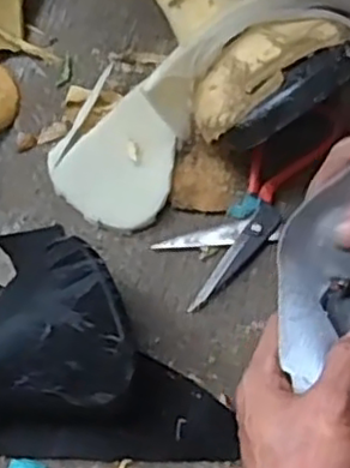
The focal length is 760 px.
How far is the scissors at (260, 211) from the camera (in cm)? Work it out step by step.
Edge pixels: (333, 110), (187, 311)
Real size across the view ≈ 20.5 cm
Size in pixels = √((333 − 187)² + (311 − 110)²) = 248 px
Distance from the camera = focal length × real size / size in pixels = 760 × 20.5 / 248 = 62.8 cm
